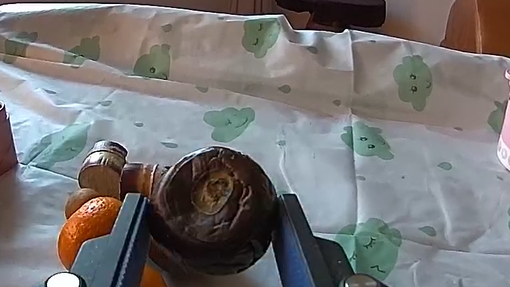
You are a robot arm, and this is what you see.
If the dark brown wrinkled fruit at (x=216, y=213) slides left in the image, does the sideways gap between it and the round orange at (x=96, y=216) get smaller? Yes
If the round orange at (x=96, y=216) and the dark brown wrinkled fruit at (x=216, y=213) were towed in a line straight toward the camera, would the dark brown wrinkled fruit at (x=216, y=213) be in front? Yes
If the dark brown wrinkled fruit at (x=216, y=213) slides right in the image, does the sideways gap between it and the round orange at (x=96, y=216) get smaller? No
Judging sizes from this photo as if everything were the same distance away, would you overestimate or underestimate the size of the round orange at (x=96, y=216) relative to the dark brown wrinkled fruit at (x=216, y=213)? Underestimate
